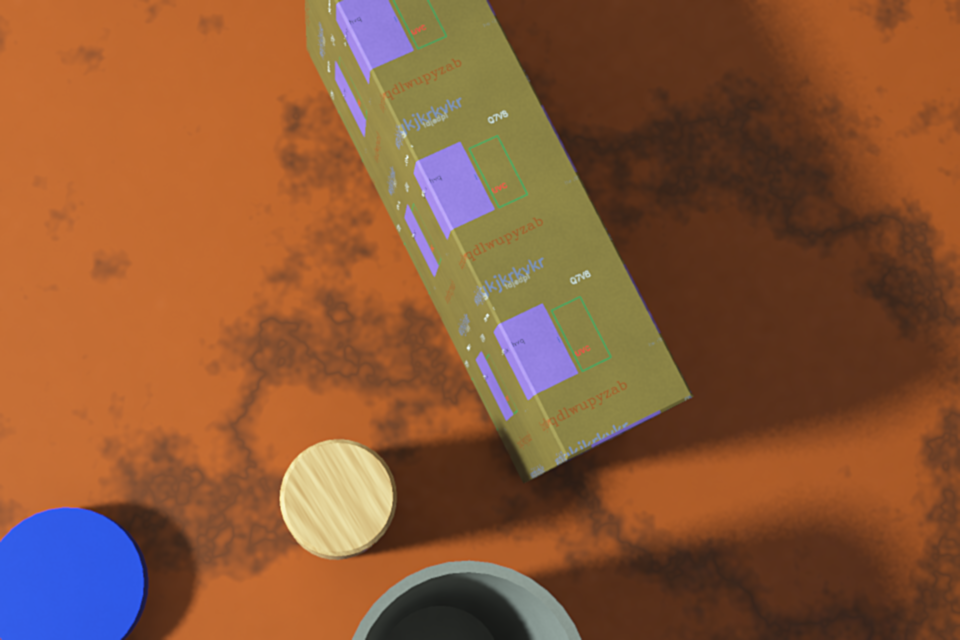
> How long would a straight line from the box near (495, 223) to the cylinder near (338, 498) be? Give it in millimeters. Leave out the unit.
94
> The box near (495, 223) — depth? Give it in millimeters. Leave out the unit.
417
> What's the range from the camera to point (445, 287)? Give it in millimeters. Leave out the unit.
467
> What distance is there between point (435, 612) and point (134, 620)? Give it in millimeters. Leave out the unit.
97
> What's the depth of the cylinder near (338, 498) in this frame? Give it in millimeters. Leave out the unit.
432
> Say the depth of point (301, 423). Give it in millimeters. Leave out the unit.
494
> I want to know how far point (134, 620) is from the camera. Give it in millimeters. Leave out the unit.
464
